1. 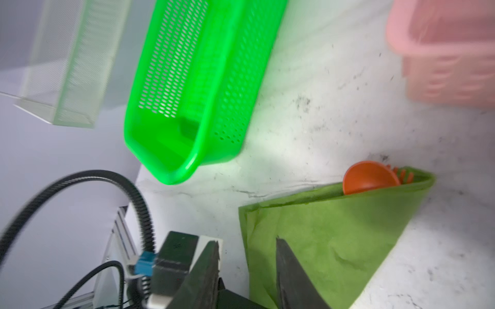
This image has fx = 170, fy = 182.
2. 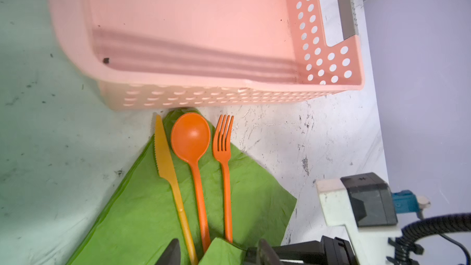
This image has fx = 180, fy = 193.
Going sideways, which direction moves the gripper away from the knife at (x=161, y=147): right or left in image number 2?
right
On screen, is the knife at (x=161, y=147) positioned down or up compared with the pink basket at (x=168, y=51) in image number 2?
down
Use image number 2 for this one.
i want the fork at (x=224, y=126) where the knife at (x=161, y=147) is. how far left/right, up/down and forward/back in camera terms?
58 millimetres to the left, then 22 millimetres down, then 34 millimetres back
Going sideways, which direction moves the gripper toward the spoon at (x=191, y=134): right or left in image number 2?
left
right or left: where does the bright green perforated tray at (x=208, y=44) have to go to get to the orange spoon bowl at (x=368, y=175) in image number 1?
right
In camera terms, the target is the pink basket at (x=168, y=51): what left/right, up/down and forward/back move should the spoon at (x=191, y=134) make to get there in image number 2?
23 millimetres to the left, then 77 millimetres up, then 6 millimetres forward
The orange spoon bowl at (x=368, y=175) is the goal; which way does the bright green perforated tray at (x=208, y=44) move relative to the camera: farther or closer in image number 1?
closer
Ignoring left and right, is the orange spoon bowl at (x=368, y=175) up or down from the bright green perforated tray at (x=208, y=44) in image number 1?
down
